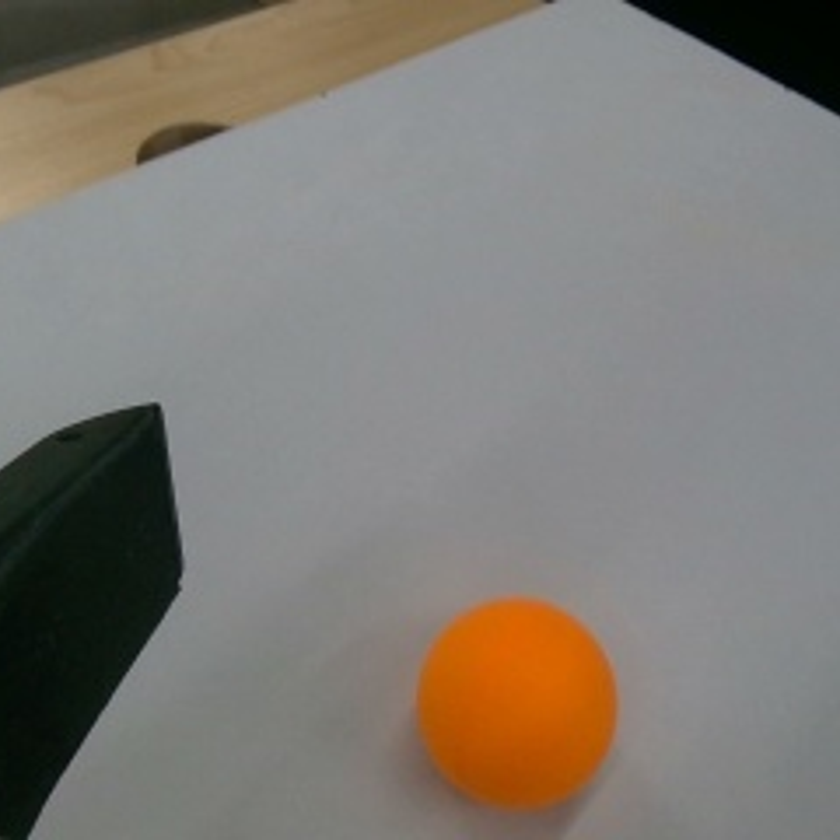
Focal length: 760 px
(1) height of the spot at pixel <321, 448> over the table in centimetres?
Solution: 0.0 cm
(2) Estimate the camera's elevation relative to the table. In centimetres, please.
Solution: 17.4 cm
